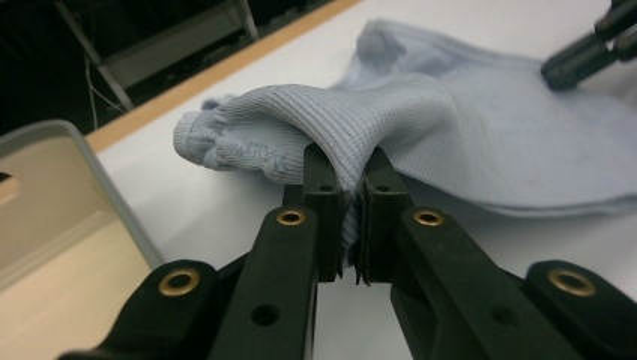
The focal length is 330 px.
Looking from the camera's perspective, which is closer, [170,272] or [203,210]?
[170,272]

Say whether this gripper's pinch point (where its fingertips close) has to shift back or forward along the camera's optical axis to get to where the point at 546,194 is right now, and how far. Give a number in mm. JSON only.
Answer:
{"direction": "forward", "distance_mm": 83}

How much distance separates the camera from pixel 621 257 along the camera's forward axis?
180mm

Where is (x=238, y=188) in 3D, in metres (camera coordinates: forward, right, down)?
(0.276, -0.067, 0.008)

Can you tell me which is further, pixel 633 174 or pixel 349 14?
pixel 349 14

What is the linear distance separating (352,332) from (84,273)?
0.665 ft

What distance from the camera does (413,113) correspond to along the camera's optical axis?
0.420 ft

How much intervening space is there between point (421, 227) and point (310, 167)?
0.04 metres

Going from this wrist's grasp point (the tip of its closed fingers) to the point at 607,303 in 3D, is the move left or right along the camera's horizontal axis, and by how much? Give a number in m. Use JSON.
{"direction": "right", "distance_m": 0.038}

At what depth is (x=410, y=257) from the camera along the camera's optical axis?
7.0 centimetres

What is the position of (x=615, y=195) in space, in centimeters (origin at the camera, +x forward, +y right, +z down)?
(19.5, 18.1, 1.0)

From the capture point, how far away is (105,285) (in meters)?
0.23

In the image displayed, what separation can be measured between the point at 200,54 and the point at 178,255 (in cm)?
204.7

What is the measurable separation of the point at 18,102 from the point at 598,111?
2049 millimetres

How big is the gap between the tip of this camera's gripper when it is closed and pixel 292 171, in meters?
0.02

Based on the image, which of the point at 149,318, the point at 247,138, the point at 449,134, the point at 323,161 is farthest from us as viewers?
the point at 449,134

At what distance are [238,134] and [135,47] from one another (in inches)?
66.36

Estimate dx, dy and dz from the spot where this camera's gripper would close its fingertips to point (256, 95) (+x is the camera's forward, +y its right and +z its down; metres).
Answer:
(0.002, -0.032, -0.036)

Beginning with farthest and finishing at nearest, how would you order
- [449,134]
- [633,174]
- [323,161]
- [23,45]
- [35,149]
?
[23,45] > [35,149] > [633,174] > [449,134] > [323,161]

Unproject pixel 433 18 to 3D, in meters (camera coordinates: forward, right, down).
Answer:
(0.440, 0.159, -0.219)

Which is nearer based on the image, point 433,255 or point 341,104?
point 433,255

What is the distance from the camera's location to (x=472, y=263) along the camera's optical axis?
61 mm

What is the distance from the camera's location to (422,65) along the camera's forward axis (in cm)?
29.6

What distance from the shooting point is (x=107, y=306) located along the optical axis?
0.22 metres

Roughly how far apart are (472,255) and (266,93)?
8.1 cm

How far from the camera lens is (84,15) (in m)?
1.35

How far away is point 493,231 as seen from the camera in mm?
205
